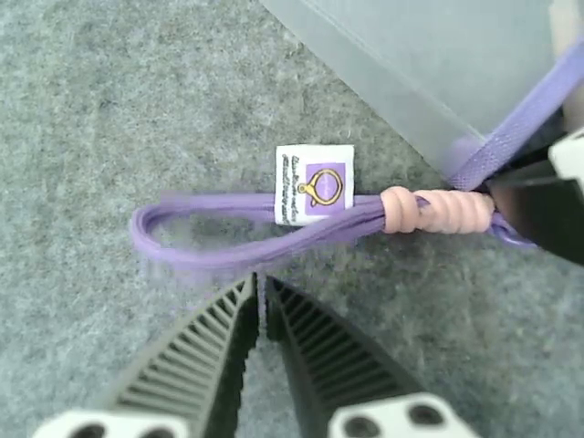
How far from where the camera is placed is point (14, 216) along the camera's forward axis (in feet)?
0.538

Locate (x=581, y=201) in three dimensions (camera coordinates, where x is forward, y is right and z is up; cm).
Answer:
(9.1, 6.4, 0.4)

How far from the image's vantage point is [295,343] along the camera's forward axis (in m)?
0.099

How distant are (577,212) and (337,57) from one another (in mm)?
117

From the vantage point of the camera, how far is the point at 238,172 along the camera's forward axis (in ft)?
0.544

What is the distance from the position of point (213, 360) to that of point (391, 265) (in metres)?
0.084

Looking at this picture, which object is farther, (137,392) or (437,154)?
(437,154)

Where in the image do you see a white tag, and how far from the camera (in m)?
(316, 182), 0.153 m

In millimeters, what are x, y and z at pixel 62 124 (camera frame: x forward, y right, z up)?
(173, -95, 40)

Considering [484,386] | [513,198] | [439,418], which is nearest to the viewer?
[439,418]

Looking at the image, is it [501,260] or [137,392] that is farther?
[501,260]

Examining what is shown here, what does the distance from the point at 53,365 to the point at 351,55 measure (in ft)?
0.555

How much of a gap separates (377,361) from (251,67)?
135mm

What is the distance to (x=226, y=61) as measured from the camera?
17.9 centimetres

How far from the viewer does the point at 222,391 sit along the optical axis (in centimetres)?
8.4

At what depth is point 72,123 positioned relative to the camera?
173 mm

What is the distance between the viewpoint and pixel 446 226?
0.477 feet

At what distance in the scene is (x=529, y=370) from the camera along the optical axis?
14.3 cm
